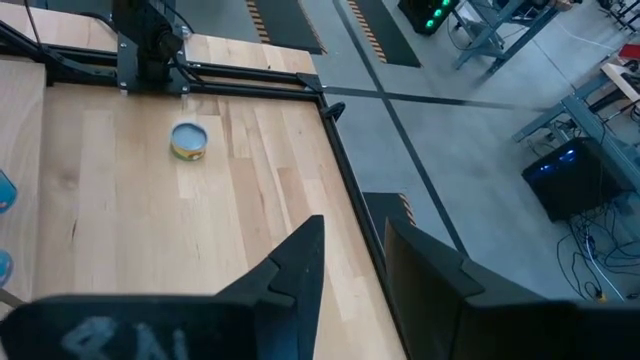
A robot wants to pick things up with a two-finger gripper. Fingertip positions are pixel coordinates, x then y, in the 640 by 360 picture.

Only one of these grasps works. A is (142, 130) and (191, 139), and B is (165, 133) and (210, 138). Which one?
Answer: B

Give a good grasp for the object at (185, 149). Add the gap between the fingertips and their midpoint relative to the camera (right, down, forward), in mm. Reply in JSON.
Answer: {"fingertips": [[164, 140], [211, 147]], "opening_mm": 83, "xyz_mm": [-244, -60, 601]}

